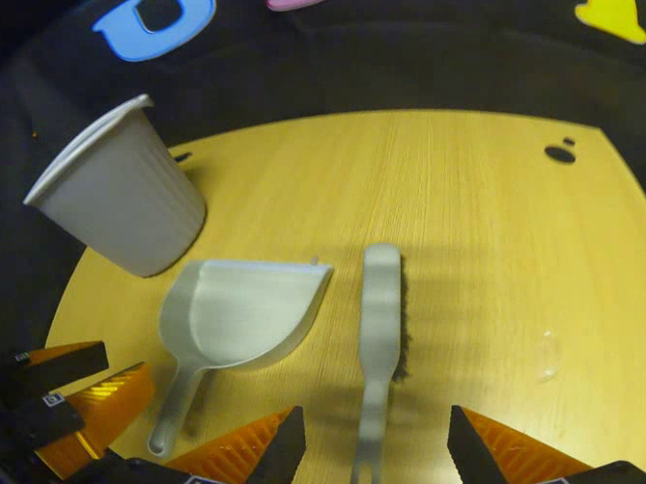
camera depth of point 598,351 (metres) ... 0.146
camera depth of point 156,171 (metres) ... 0.283
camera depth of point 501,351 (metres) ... 0.177
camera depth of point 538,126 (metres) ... 0.337
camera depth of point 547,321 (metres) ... 0.178
